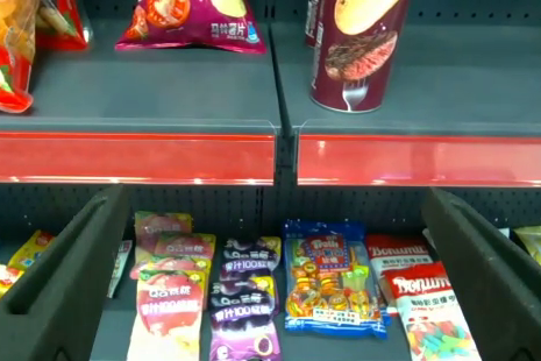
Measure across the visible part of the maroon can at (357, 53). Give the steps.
Real size ≈ 6.2 cm
Edge pixels: (316, 49), (392, 58)
Size in pixels = √((392 − 316)² + (58 − 49)²) = 77 px
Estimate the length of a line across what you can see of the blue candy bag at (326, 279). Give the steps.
Real size ≈ 15.2 cm
Edge pixels: (287, 279), (372, 279)
Size in pixels = 372 − 287 = 85 px
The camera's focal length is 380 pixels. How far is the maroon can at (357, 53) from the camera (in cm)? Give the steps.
Distance from the camera = focal length × real size / size in pixels = 380 × 6.2 / 77 = 30.6 cm
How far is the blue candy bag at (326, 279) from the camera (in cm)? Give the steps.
Distance from the camera = focal length × real size / size in pixels = 380 × 15.2 / 85 = 68.0 cm
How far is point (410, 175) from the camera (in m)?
0.313
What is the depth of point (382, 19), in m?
0.281
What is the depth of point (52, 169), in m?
0.315
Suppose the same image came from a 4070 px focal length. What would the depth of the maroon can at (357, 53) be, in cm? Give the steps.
Distance from the camera = focal length × real size / size in pixels = 4070 × 6.2 / 77 = 327.7 cm
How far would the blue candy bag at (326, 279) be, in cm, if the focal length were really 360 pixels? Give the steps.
Distance from the camera = focal length × real size / size in pixels = 360 × 15.2 / 85 = 64.4 cm
